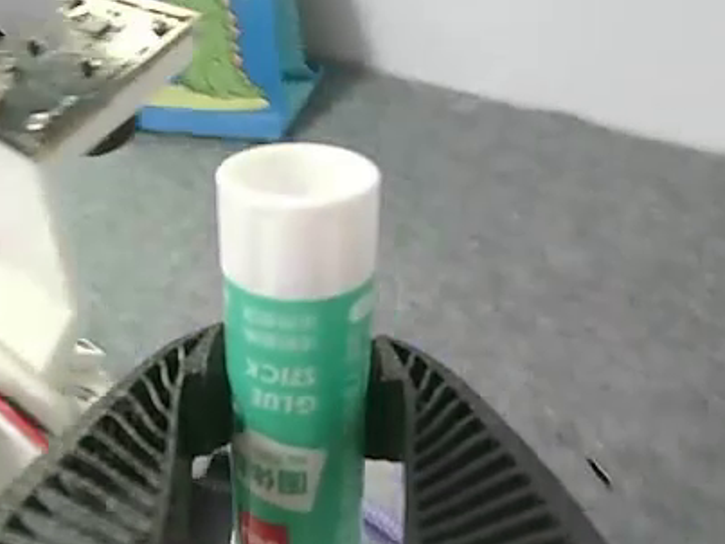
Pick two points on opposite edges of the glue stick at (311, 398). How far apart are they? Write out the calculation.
Real size ≈ 2.0 cm
Edges: (231, 398), (366, 398)
Size in the image = 366 − 231 = 135 px
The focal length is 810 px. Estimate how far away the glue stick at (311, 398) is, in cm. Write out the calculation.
Depth = focal length × real size / size in the image = 810 × 2.0 / 135 = 12.0 cm
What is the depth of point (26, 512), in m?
0.085
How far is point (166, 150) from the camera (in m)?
0.654
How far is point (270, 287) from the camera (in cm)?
10.8
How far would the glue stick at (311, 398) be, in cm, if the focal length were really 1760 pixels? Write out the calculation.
Depth = focal length × real size / size in the image = 1760 × 2.0 / 135 = 26.1 cm
